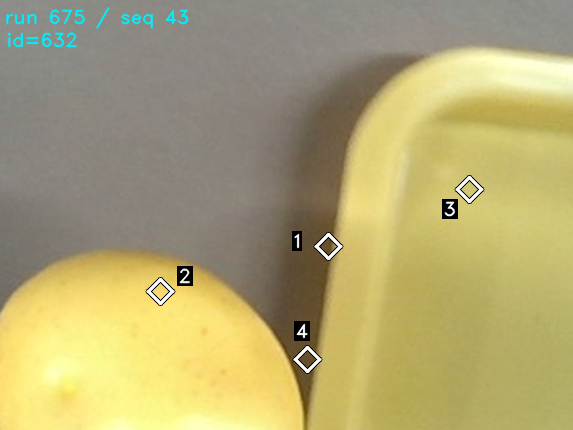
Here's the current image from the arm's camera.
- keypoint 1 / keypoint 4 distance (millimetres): 42
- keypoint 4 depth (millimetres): 282
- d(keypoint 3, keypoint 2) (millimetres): 162
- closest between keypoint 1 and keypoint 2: keypoint 2
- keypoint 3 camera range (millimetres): 272
